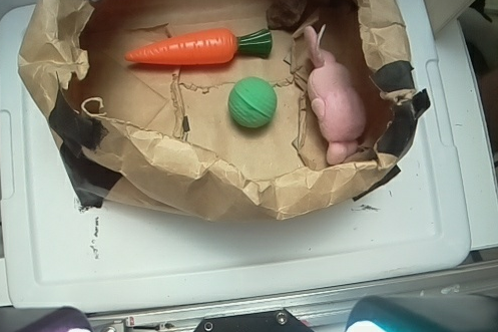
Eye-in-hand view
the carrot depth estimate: 11.2 in
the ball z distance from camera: 10.9 in
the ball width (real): 1.6 in
